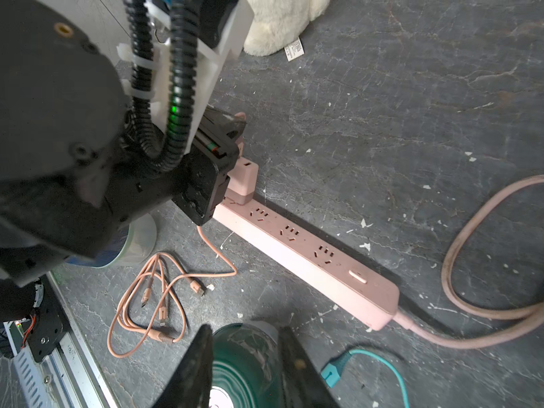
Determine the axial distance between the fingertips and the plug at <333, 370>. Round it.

I'd say 0.08 metres.

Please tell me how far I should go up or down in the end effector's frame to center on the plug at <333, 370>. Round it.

Shift 0.16 metres down.

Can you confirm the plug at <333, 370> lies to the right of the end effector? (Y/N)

Y

